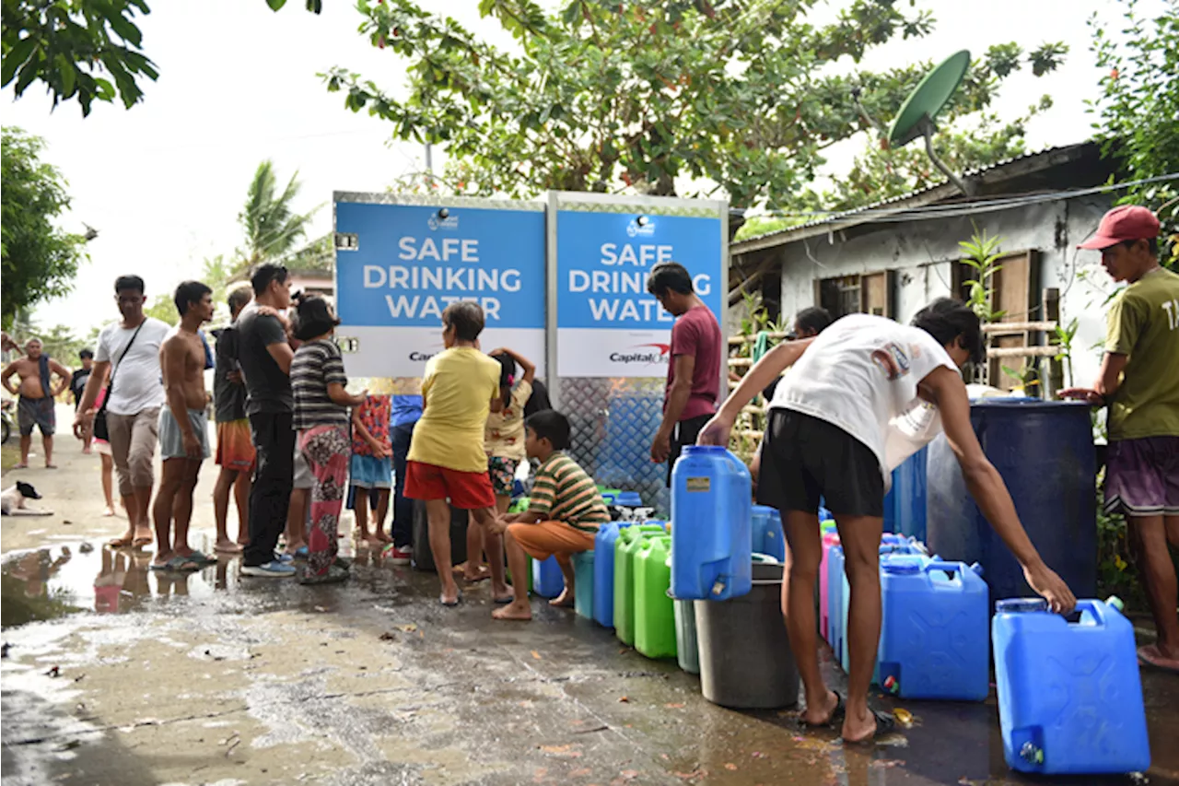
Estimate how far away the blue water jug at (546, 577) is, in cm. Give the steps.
Endpoints: (549, 556), (549, 599)
True size ≈ 25.2 cm
Apparent size = 599 - 556 = 43 px
Focal length ≈ 1100 px
Depth = focal length * true size / apparent size = 1100 * 25.2 / 43 = 644.7 cm
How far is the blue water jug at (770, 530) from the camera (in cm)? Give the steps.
Endpoints: (768, 507), (768, 555)
True size ≈ 27.0 cm
Apparent size = 555 - 507 = 48 px
Depth = focal length * true size / apparent size = 1100 * 27.0 / 48 = 618.8 cm
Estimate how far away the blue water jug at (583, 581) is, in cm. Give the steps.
Endpoints: (585, 550), (585, 619)
True size ≈ 37.3 cm
Apparent size = 619 - 550 = 69 px
Depth = focal length * true size / apparent size = 1100 * 37.3 / 69 = 594.6 cm
